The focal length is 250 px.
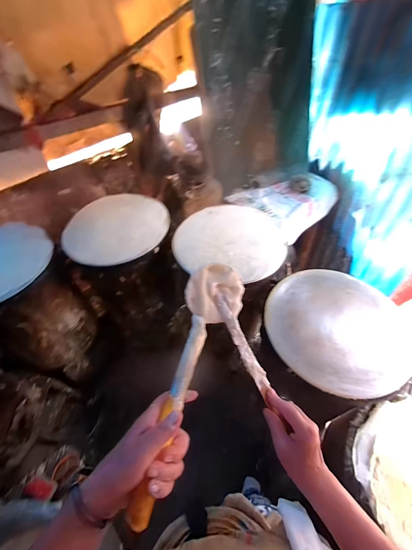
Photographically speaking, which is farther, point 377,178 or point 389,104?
point 377,178

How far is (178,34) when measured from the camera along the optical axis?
1.013 meters

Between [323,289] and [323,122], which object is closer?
[323,289]

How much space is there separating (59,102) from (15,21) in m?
0.212

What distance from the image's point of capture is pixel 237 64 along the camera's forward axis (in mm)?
974

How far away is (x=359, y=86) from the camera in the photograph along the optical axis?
99.5 centimetres

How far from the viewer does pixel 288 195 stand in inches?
48.17

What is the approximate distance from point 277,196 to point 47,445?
1515 mm

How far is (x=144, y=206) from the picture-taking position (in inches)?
36.21

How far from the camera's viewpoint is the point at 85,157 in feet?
3.638

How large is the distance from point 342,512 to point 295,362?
1.048 ft

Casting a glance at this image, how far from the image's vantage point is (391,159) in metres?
0.991

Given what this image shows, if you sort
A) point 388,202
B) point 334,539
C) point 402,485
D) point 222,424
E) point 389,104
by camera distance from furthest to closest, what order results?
point 222,424 → point 388,202 → point 389,104 → point 402,485 → point 334,539

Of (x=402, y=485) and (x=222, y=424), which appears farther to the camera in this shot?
(x=222, y=424)

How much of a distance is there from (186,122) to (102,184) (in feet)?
1.608

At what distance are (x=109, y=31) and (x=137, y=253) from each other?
0.767 meters

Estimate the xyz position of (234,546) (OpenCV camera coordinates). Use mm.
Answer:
(35, 338, 317)

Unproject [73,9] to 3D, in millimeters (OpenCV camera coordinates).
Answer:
(-416, -834, 800)

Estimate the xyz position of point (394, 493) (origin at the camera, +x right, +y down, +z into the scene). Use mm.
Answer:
(414, 479, 558)

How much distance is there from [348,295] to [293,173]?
82.3 cm

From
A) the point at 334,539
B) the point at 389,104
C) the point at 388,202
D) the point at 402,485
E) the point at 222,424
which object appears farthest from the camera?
the point at 222,424

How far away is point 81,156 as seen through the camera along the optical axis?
1.100 meters

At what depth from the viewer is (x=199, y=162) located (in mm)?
1062
